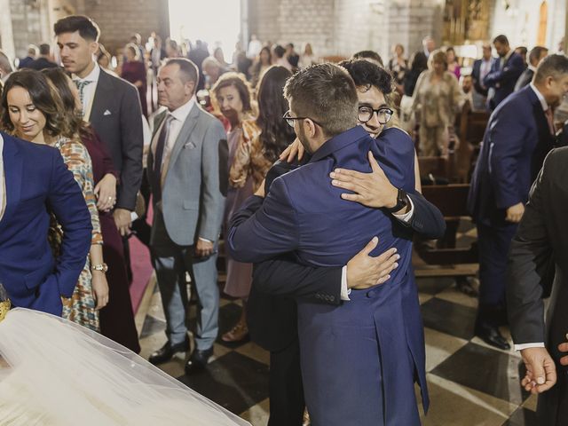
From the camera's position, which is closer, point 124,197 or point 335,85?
point 335,85

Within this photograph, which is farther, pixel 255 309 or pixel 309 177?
pixel 255 309

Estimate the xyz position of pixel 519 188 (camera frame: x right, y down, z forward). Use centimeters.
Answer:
(125, -13, 325)

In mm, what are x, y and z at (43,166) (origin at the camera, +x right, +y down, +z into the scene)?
(-757, -147, 1930)

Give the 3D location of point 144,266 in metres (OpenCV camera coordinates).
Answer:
(-1.10, 0.42, 4.80)

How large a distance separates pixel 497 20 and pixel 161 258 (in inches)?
579

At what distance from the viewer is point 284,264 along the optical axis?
172 centimetres

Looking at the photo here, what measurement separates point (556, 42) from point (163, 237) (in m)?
9.74

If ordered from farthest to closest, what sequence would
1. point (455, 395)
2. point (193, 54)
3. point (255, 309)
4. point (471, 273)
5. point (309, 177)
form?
1. point (193, 54)
2. point (471, 273)
3. point (455, 395)
4. point (255, 309)
5. point (309, 177)

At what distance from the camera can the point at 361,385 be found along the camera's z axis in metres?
1.68

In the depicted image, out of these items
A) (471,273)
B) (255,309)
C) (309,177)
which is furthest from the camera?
(471,273)

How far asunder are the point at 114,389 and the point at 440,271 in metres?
3.18

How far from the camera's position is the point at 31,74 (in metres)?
2.36

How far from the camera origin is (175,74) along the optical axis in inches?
120

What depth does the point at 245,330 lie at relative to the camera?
3531 millimetres

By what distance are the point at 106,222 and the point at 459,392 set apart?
1868 mm

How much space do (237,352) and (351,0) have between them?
601 inches

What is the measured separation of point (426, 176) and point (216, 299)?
2076 mm

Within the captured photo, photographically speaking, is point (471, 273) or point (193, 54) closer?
point (471, 273)

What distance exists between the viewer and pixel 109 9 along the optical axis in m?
18.9

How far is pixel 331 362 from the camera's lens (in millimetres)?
1681

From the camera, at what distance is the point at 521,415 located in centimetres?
275

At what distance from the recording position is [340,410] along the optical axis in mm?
1691
